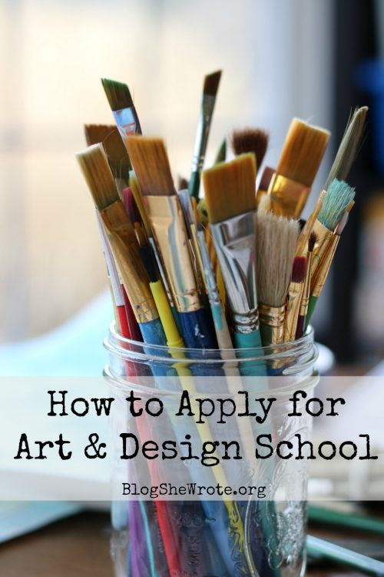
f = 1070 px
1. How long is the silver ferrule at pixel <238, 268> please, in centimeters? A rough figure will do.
4
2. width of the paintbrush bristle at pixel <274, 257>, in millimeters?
14
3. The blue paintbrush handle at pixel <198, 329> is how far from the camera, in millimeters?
428
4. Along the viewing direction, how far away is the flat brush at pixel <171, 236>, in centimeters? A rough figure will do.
42
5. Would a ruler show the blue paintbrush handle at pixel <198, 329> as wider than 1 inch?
no
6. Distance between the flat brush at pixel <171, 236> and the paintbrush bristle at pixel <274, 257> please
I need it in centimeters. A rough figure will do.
4
